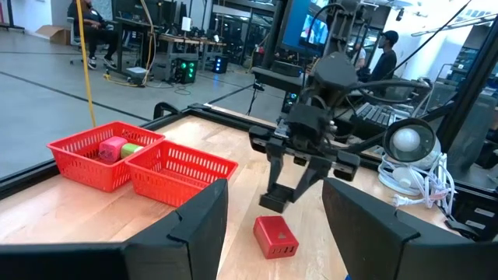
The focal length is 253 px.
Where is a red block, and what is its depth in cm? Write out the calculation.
Position in the image: (274, 235)
Opposite edges: (265, 215), (285, 257)
Span in the image = sqrt((285 - 265)^2 + (257 - 215)^2) = 47 px
Actual span ≈ 6.3 cm
Depth = focal length * actual span / span in the image = 253 * 6.3 / 47 = 33.9 cm
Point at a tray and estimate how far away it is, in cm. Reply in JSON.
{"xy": [186, 168], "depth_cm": 47.0}
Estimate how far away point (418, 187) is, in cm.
58.7
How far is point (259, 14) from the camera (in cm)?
495.7
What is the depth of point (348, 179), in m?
0.40
